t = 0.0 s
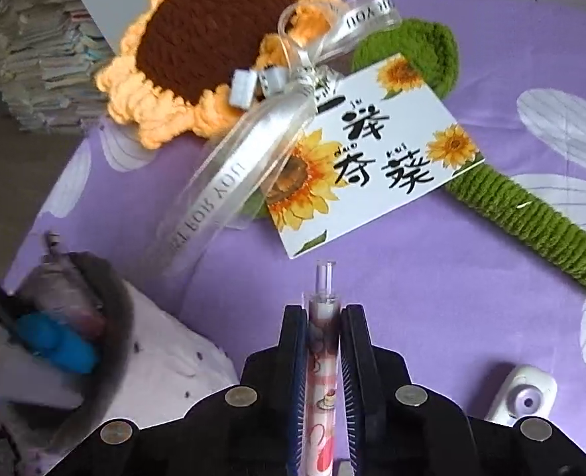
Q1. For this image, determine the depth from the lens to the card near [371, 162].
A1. About 0.201 m from the camera.

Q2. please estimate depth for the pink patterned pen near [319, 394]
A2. Close to 0.124 m.

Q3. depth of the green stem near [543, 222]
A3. Around 0.164 m.

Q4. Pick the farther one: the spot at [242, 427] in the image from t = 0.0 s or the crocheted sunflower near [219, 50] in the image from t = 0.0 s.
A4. The crocheted sunflower near [219, 50] in the image from t = 0.0 s is farther.

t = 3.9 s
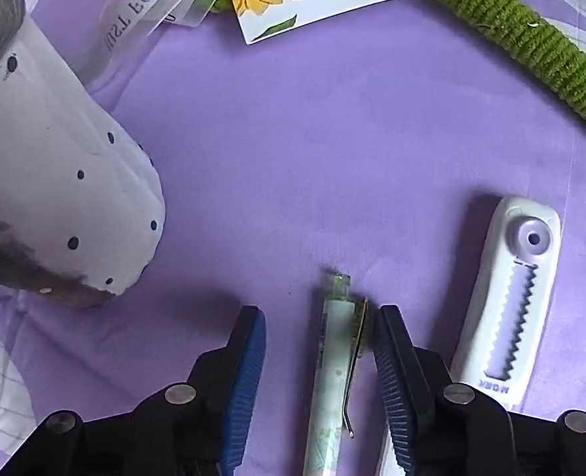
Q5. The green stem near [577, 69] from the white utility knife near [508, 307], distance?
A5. Looks like 0.097 m.

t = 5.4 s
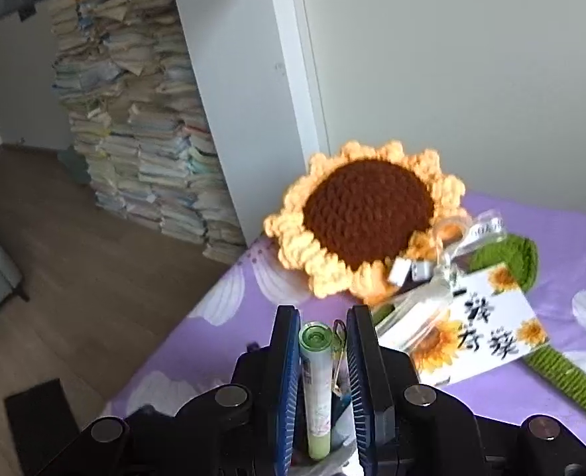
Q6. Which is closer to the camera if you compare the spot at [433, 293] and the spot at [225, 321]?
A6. It's the spot at [433, 293].

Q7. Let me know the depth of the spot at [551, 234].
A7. It's about 0.386 m away.

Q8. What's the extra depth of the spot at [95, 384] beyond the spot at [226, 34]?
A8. By about 0.306 m.

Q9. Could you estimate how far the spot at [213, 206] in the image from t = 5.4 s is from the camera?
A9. Approximately 1.153 m.

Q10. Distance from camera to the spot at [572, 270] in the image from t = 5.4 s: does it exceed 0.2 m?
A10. Yes.

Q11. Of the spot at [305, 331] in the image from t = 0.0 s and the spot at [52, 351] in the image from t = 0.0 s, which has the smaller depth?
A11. Should be the spot at [52, 351] in the image from t = 0.0 s.

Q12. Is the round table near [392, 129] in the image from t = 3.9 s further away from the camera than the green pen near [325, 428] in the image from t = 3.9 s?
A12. Yes.

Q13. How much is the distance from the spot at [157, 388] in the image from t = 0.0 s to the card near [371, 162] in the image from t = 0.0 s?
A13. approx 0.144 m

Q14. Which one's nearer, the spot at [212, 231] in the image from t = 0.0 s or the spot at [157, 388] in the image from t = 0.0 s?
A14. The spot at [157, 388] in the image from t = 0.0 s is closer.

